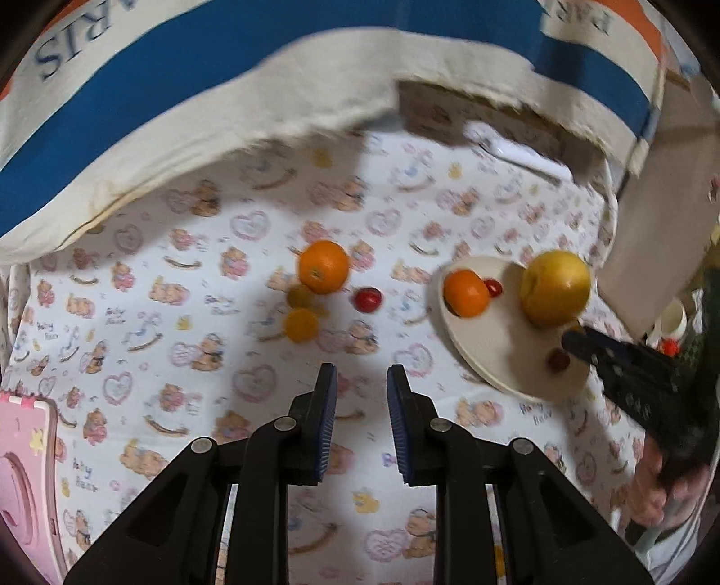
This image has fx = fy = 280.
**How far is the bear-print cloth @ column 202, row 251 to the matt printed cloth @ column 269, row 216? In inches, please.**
approx. 3.1 inches

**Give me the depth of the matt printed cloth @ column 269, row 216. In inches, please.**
approx. 9.2 inches

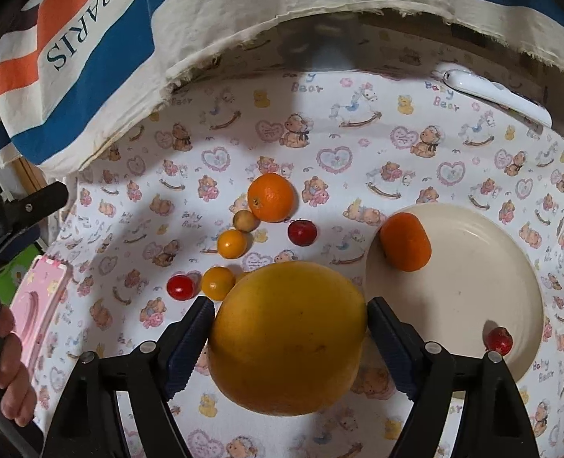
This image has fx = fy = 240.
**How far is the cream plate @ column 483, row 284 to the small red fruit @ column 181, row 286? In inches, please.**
approx. 11.0 inches

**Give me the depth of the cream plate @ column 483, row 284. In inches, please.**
approx. 6.1 inches

